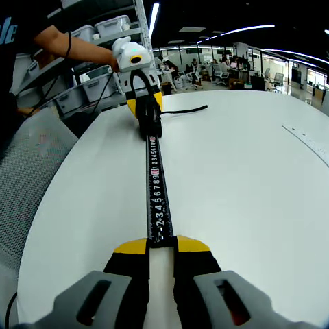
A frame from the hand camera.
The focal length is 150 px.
Question: Has pixel (x=179, y=79) got more than 2000 millimeters of space between it and the camera? (Y/N)
Answer: Y.

Question: Estimate the distance between the camera and the blade @ (x=155, y=192).
Answer: 169 millimeters.

Question: Pixel (x=116, y=136) is how far from the camera?
Answer: 345 millimeters.

Question: Which is the closer of the two, pixel (x=172, y=236) or pixel (x=192, y=190)?
Answer: Pixel (x=172, y=236).

Question: Work out how far pixel (x=232, y=85) is from the camera's viewpoint.
Answer: 3754 millimeters.

Question: From where this photo was taken, how far away is pixel (x=185, y=186)?
Answer: 186 millimeters.

Question: quick q: pixel (x=247, y=247) under 200 millimeters from the cam? (Y/N)
Answer: Y.

Question: How far does pixel (x=247, y=247) sit from the blade @ (x=155, y=192)?
Answer: 119 millimeters.

